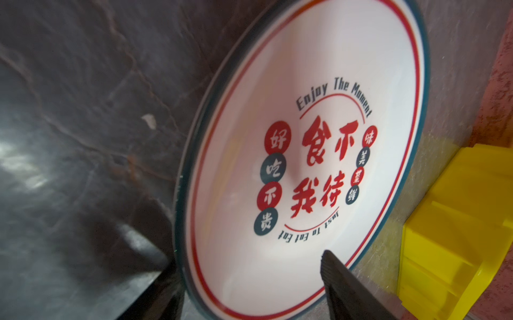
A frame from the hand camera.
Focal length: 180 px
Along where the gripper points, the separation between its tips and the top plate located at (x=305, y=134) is 4.0 centimeters.
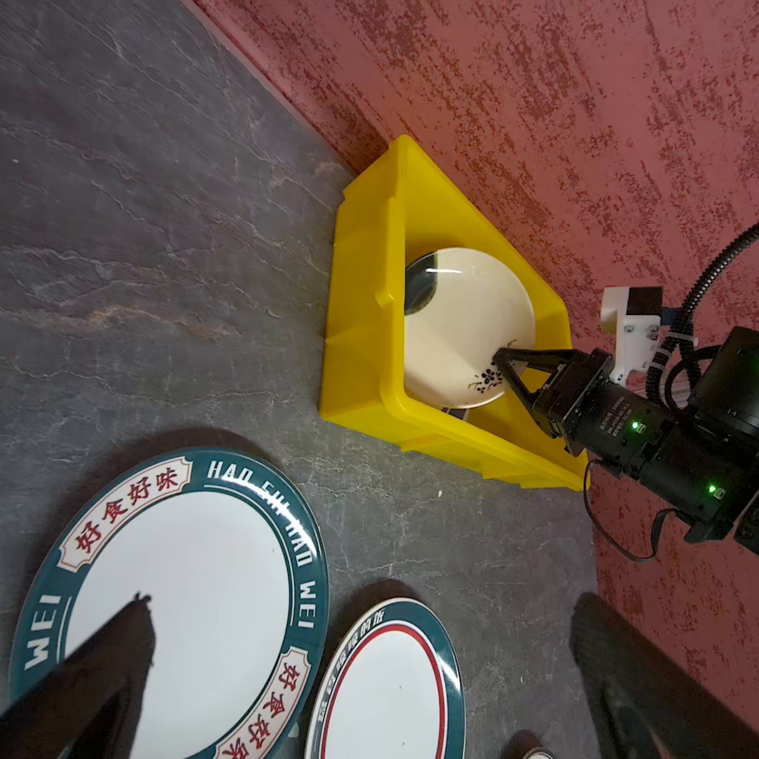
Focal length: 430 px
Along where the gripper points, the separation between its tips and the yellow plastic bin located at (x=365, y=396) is 21.3 centimeters.
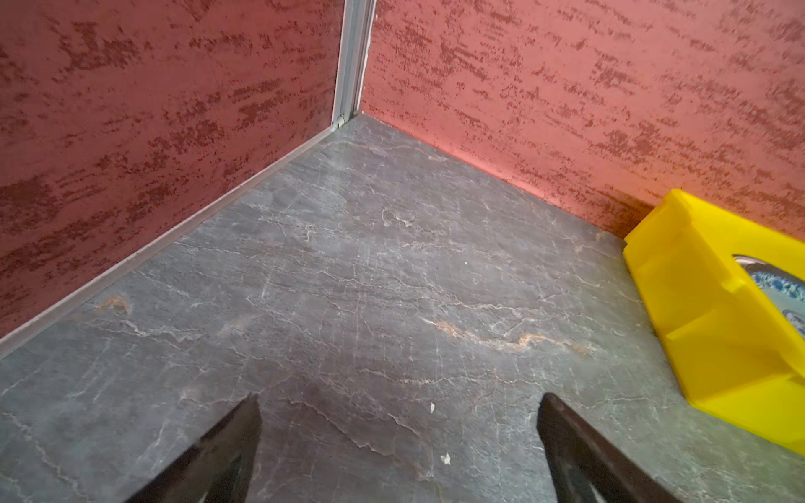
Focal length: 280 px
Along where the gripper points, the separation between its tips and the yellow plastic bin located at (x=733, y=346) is 12.1 centimeters.
